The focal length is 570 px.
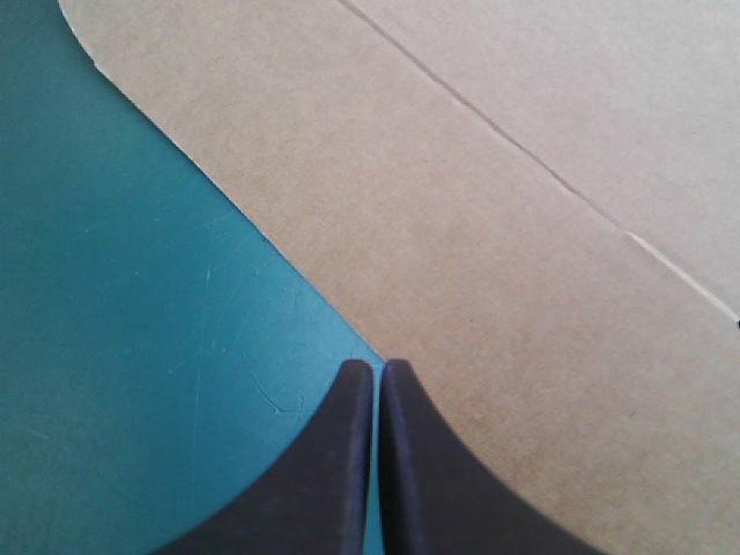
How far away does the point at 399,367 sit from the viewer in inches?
4.50

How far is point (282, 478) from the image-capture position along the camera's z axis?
0.076 m

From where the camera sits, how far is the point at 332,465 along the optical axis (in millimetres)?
79

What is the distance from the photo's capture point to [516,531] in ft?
0.208

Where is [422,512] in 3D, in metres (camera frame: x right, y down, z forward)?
(0.006, 0.031, 0.068)

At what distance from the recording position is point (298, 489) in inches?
2.86

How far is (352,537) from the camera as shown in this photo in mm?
62

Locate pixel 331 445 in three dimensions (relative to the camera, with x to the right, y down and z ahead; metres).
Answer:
(-0.005, 0.029, 0.084)

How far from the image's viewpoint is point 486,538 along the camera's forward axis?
62mm

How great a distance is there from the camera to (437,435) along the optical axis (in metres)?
0.088

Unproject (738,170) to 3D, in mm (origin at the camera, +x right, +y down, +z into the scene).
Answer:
(149, -32, 232)

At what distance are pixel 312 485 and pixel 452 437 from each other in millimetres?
24

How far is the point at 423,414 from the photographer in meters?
0.095

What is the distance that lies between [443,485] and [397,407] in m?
0.023
